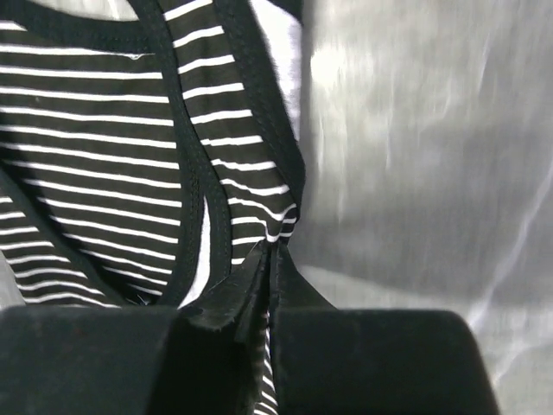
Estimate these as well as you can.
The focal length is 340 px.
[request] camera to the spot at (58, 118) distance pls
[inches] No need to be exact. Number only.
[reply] 6
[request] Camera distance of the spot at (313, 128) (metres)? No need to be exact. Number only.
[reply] 0.13
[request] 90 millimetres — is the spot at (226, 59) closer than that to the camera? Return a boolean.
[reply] False
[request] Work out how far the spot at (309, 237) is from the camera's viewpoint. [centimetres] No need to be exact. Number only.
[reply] 15
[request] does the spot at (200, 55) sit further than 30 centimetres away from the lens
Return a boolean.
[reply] False
